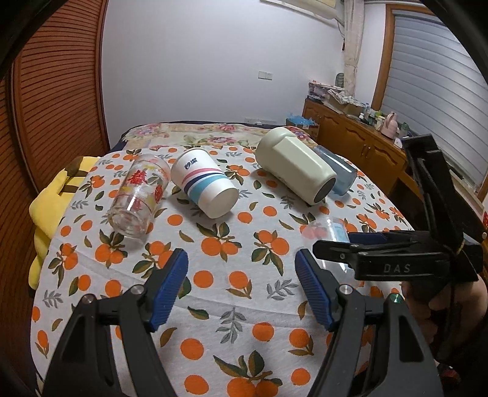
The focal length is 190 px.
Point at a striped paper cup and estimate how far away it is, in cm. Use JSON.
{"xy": [195, 173], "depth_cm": 23.1}
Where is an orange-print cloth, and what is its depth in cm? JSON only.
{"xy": [241, 331], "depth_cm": 14.4}
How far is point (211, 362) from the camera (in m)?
0.12
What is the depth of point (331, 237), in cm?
18.2
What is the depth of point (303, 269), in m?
0.10
